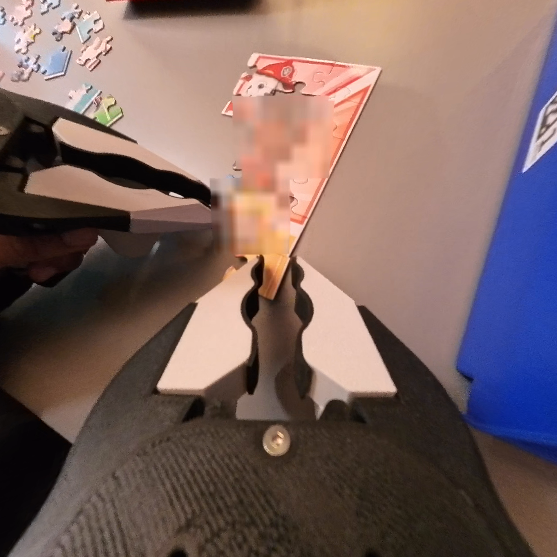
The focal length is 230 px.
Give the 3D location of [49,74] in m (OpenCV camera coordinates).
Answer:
(-0.282, -0.250, 0.287)

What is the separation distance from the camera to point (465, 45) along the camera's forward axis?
0.549 feet

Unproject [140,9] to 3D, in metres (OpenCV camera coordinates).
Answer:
(-0.161, -0.314, 0.273)

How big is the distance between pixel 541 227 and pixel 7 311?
0.38 meters

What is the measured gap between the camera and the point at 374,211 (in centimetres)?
15.7

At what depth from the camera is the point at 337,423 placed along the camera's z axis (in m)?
0.05

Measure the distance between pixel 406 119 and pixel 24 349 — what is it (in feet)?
1.17

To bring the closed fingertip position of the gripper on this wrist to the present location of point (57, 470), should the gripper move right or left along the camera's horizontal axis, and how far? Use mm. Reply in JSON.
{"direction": "left", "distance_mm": 160}

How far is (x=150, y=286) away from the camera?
7.32 inches

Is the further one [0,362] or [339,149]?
[0,362]

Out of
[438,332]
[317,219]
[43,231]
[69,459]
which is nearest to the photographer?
[69,459]

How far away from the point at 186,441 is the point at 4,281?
208 millimetres

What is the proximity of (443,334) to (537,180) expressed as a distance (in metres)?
0.08

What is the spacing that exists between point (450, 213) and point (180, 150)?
21.9 cm

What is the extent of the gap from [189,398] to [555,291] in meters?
0.11

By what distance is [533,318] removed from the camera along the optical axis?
7.8 cm

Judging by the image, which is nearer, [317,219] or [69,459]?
[69,459]

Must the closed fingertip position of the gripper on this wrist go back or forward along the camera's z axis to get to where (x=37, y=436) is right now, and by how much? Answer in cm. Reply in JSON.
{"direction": "forward", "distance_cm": 2.5}

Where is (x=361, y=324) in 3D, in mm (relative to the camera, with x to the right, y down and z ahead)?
(30, 17, 84)

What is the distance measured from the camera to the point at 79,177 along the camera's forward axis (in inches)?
4.80

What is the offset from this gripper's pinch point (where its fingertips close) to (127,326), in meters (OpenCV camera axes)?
(-0.118, 0.052, 0.030)

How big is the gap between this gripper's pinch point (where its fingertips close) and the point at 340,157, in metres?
0.09

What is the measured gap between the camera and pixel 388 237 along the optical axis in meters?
0.15

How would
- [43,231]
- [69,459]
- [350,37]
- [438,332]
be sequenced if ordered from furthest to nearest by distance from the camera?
[350,37]
[438,332]
[43,231]
[69,459]

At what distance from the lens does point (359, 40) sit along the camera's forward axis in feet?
0.62

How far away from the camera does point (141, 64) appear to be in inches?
9.88

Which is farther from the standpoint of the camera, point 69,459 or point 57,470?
point 57,470
